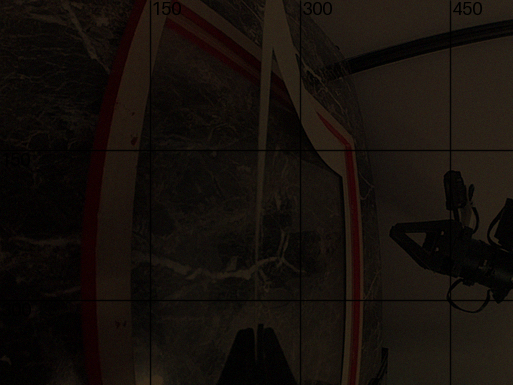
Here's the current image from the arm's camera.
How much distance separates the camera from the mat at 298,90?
Judging by eye, the mat at 298,90 is 10.6 inches from the camera.
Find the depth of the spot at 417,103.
Relative to the camera, the spot at 417,103 sits at a depth of 21.3 inches.
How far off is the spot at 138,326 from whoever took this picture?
From the viewpoint of this photo, the spot at 138,326 is 4.5 inches away.
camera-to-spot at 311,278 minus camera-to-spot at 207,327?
Seen from the camera, the spot at 311,278 lies further off than the spot at 207,327 by about 4.3 inches.
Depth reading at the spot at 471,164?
The range from the camera to the spot at 471,164 is 18.2 inches.
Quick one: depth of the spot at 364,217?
The distance from the camera to the spot at 364,217 is 17.4 inches.
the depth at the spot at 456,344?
The distance between the lens and the spot at 456,344 is 17.8 inches.
